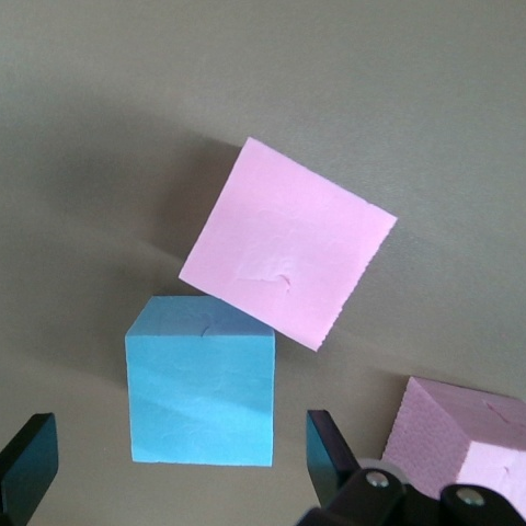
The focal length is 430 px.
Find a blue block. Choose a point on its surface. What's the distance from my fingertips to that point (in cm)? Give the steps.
Where the fingertips would meet: pixel (181, 419), depth ≈ 16.4 cm
Blue block: pixel (201, 356), depth ≈ 17.3 cm
Forward = object depth − fingertip depth = 17.3 − 16.4 = 0.9 cm
Right of the fingertips ≈ 0.7 cm
Down from the fingertips ≈ -2.2 cm
Total distance = √(forward² + right² + down²) = √(0.9² + 0.7² + (-2.2)²) = 2.5 cm
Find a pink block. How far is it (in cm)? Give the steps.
Location: (288, 241)
Edge pixels: (214, 207), (355, 285)
Size in the image = √((355 − 214)² + (285 − 207)²) = 161 px
Physical size ≈ 6.1 cm
Depth = focal length × physical size / size in the image = 430 × 6.1 / 161 = 16.3 cm
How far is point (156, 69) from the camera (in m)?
0.203
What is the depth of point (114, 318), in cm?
23.0
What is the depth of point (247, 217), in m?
0.159
